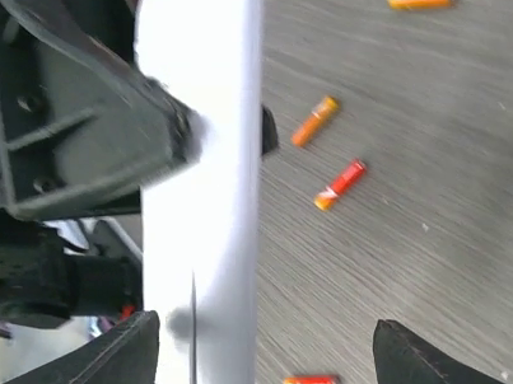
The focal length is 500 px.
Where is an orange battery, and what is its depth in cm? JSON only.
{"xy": [327, 107], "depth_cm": 34.8}
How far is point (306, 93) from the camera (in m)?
0.375
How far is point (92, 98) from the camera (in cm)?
15.0
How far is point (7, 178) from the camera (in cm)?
16.7
